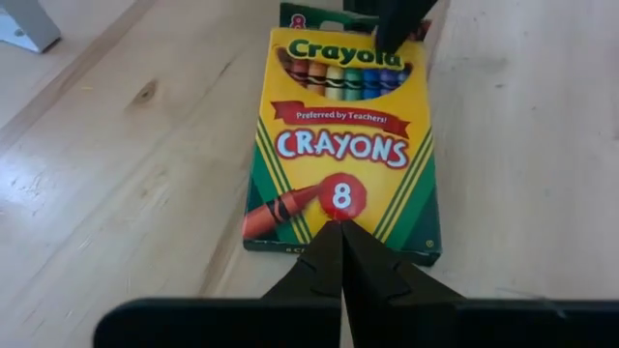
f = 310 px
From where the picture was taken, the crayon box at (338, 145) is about 11.0 cm away.
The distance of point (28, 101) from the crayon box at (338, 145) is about 15.1 cm.
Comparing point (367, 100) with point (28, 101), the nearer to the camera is point (367, 100).
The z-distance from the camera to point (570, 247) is 11.9 cm.
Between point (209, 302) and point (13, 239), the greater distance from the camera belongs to point (13, 239).
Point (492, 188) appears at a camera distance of 13.1 cm.
